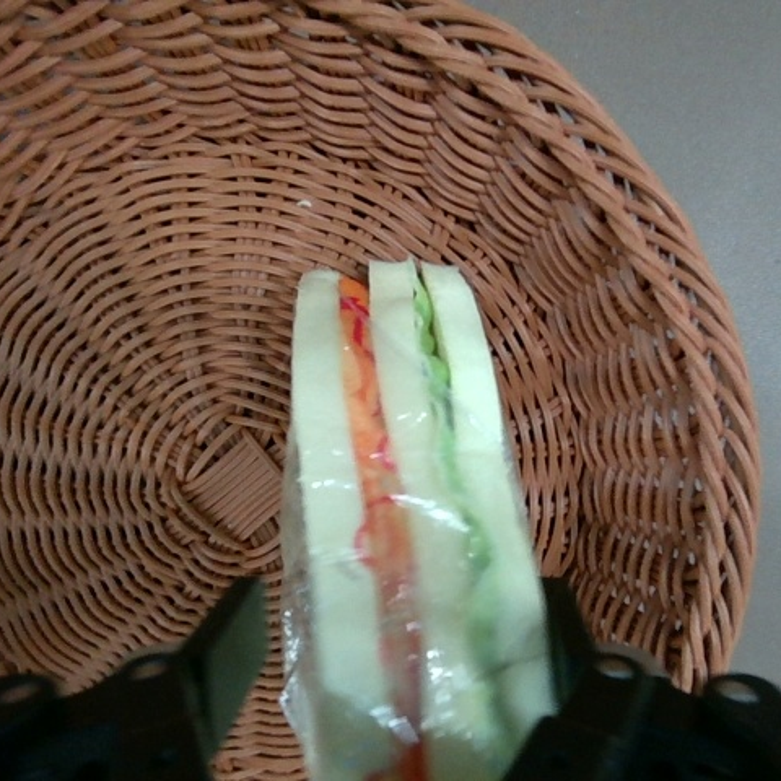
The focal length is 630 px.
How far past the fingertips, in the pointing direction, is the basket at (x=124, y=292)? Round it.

5 centimetres.

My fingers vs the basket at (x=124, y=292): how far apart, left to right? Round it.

Left: 9 centimetres.

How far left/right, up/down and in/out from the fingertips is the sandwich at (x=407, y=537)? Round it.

Right: 0 centimetres, up: 3 centimetres and back: 3 centimetres.

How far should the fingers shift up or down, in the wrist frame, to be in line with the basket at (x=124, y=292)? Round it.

Up: 8 centimetres.

